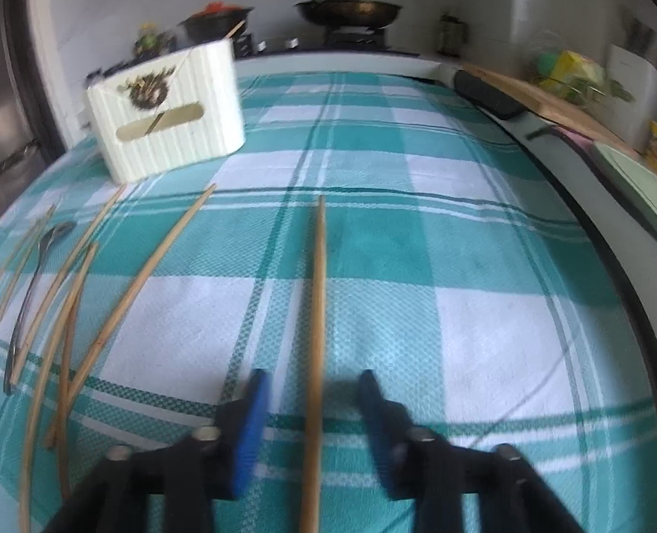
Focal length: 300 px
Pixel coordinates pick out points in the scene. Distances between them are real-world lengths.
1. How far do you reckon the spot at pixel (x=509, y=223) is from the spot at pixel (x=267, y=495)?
~24cm.
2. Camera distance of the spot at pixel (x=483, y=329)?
~14cm.
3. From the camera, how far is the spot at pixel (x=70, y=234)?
~22cm.
